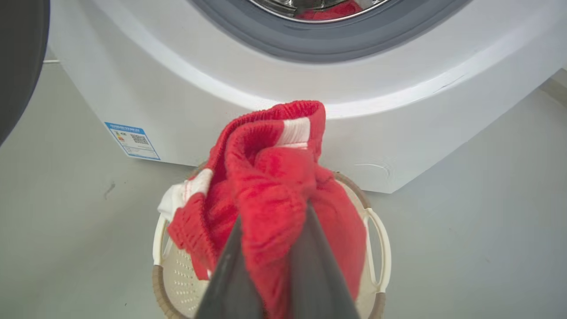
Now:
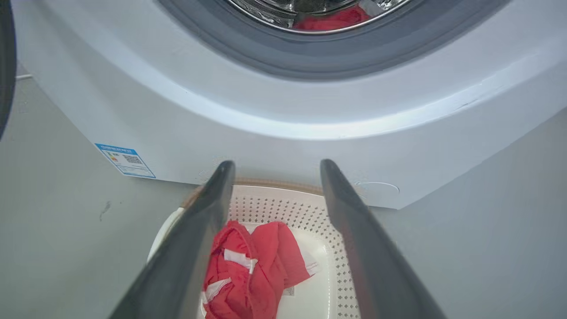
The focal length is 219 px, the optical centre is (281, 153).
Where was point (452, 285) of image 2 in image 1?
[437, 264]
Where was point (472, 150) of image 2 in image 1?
[454, 131]
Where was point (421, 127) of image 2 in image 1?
[407, 107]
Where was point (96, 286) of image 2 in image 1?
[101, 259]
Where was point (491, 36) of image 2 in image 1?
[466, 24]
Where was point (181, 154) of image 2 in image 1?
[187, 133]
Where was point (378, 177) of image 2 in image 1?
[369, 158]
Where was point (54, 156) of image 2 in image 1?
[59, 138]
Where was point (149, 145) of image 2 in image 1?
[157, 124]
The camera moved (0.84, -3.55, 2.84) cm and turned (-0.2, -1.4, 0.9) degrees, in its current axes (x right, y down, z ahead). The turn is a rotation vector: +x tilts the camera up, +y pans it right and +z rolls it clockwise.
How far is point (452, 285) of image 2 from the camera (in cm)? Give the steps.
Match in image 1: (437, 264)
Lens distortion: too large to triangulate
Depth by eye ≈ 44.0 cm
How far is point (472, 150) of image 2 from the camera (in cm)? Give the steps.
Match in image 1: (454, 131)
Lens distortion: too large to triangulate
Depth by eye ≈ 29.6 cm
